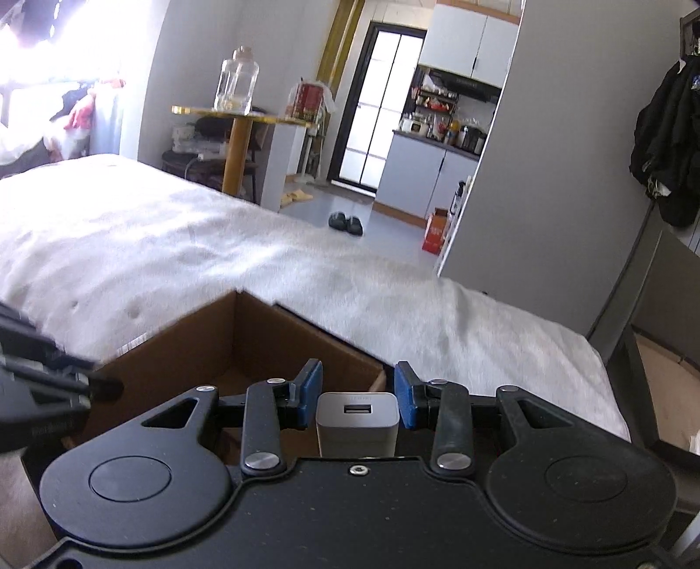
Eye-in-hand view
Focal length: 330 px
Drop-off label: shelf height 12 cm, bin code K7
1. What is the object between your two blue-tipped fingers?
A white USB charger
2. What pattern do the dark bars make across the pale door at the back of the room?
They divide the door into a grid of rectangular panes.
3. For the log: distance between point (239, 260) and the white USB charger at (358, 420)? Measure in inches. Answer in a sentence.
My estimate is 19.2 inches.
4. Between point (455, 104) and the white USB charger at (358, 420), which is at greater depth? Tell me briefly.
point (455, 104)
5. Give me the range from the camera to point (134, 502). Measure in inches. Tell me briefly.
About 1.4 inches from the camera.
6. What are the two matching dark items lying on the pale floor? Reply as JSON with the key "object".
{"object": "slippers"}
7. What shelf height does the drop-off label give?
12 cm
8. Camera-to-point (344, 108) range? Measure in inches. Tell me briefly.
Somewhere near 115.8 inches.
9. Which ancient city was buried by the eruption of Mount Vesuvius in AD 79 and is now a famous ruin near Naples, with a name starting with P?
Pompeii
